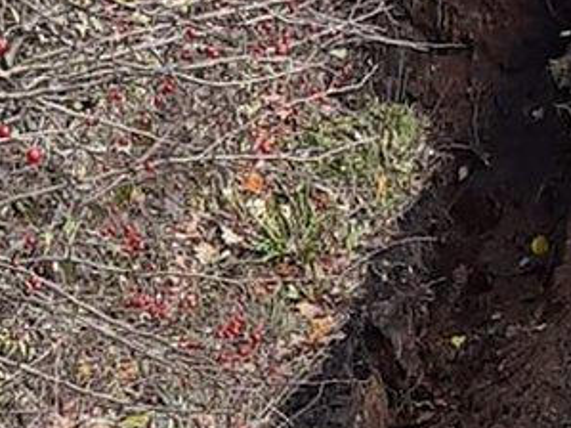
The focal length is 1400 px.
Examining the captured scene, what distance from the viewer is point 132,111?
11.9 ft

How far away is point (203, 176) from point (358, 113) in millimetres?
1230

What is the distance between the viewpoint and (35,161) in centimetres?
264

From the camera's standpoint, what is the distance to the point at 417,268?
16.6ft

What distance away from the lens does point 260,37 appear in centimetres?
402

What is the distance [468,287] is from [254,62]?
7.15 ft

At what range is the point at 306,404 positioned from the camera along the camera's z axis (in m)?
4.11

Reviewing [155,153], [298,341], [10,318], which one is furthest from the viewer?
[298,341]

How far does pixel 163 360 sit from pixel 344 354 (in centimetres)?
151

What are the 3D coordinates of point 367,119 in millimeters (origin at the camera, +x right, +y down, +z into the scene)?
(315, -361, 5431)

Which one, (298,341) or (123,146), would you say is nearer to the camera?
(123,146)

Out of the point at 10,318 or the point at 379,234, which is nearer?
the point at 10,318

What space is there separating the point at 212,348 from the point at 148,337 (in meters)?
0.65

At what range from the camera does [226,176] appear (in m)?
4.50

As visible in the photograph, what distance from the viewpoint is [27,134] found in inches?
107

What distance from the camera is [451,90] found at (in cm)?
608

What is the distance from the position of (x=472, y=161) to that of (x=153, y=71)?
126 inches

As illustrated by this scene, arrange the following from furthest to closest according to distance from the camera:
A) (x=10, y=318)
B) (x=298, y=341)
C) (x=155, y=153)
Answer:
1. (x=298, y=341)
2. (x=155, y=153)
3. (x=10, y=318)

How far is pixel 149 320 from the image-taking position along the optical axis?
3.41 meters

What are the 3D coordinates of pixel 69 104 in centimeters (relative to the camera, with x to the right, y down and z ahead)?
(-49, -25, 316)

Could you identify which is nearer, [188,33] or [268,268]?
[188,33]

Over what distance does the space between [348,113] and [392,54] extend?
75 cm

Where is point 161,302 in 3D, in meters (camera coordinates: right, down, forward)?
(-0.31, 0.23, 3.53)
